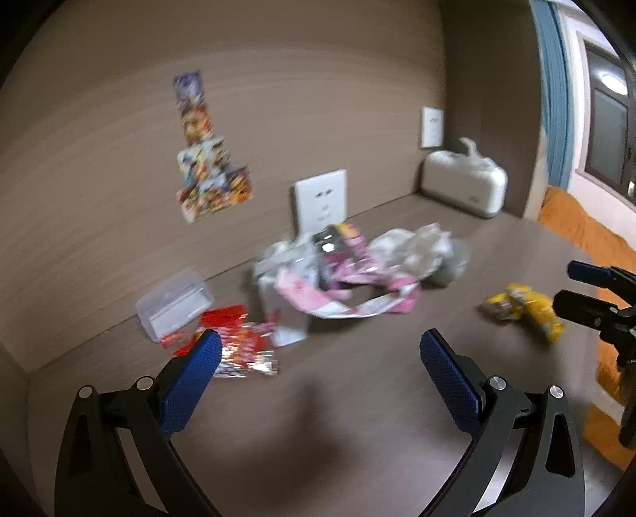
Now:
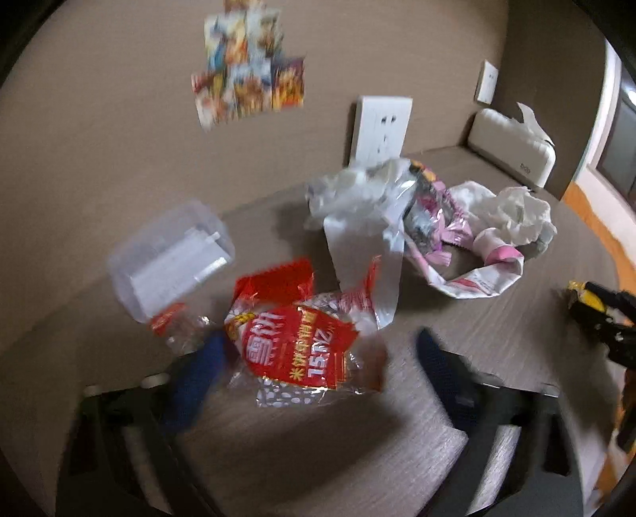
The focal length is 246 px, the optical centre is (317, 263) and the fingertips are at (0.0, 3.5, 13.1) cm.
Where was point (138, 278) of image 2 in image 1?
[153, 316]
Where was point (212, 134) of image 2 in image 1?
[195, 226]
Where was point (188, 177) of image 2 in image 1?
[183, 253]
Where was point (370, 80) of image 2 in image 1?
[309, 164]
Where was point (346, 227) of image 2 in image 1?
[273, 281]
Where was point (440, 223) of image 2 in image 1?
[348, 270]
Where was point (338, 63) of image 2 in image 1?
[273, 162]
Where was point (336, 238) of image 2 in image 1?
[266, 289]
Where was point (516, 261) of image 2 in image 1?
[402, 289]
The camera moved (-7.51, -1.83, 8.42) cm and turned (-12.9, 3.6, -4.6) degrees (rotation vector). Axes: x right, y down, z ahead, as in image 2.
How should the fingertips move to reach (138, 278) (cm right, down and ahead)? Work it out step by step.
Match in image 1: (153, 316)
Lens distortion: too large to triangulate
Estimated depth ≈ 14.2 cm
Right of the camera ≈ -13.0 cm
Down from the camera ≈ 1.1 cm
From the fingertips = (right, down, depth) − fingertips = (-13.0, 1.1, 14.2) − (0.0, 3.5, 13.1) = (-13.0, -2.4, 1.1) cm
If I closed now, would that point be between the fingertips? no
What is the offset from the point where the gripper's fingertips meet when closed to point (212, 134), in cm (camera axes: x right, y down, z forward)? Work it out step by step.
Match in image 1: (195, 226)
Lens distortion: too large to triangulate
Estimated depth ≈ 14.3 cm
Right of the camera ≈ -7.4 cm
Down from the camera ≈ -9.1 cm
From the fingertips = (right, down, depth) − fingertips = (-7.4, -9.1, 14.3) − (0.0, 3.5, 13.1) = (-7.4, -12.6, 1.2) cm
If I closed now, would that point be between the fingertips? no
